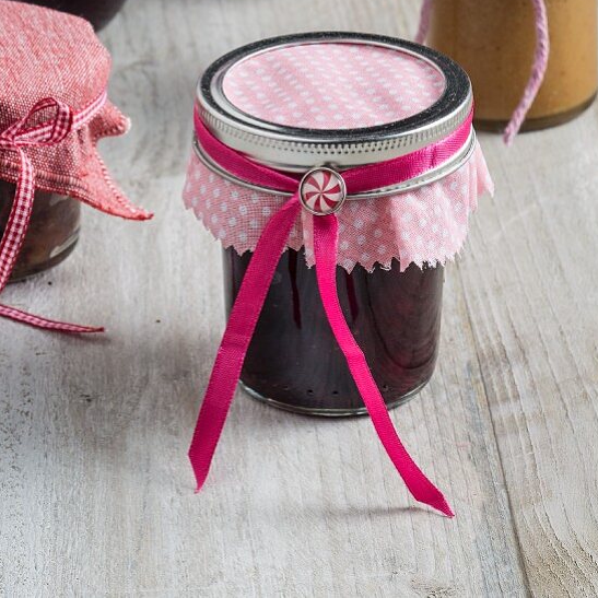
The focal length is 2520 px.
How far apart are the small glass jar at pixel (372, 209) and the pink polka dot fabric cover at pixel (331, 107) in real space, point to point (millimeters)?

30 millimetres

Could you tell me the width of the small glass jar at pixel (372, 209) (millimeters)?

77 millimetres

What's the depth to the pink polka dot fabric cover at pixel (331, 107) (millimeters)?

659 millimetres

